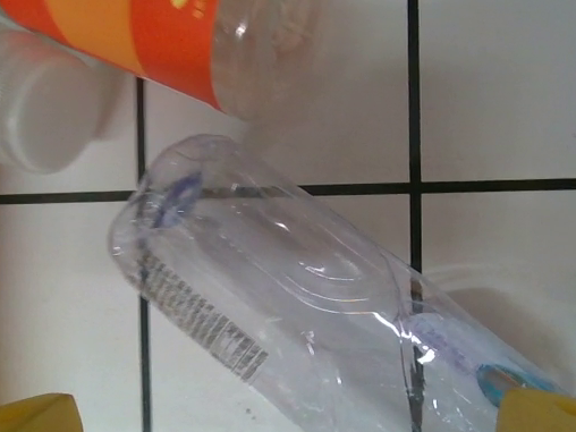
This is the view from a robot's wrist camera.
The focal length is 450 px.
[request] Ranked by vertical place in the image, with rank 1 nearest the top edge, which of the barcoded bottle at pixel (296, 302) or the orange-label bottle at pixel (147, 23) has the higher-numbered rank?
[reply] the barcoded bottle
[request] Subtracting the camera distance of the orange-label bottle at pixel (147, 23) from that of the barcoded bottle at pixel (296, 302), is the result negative or positive?
[reply] positive
[request] If a tool sweeps the barcoded bottle at pixel (296, 302) leftward in the camera image, does the barcoded bottle at pixel (296, 302) get closer to the orange-label bottle at pixel (147, 23)?
[reply] yes
[request] If the photo is trimmed a little at a time from the bottom, which of the barcoded bottle at pixel (296, 302) or the orange-label bottle at pixel (147, 23) gets cut off first?
[reply] the barcoded bottle
[request] If someone looks at a mirrored copy of this photo, which side, right or left, should they search for the orange-label bottle at pixel (147, 23)?
[reply] right
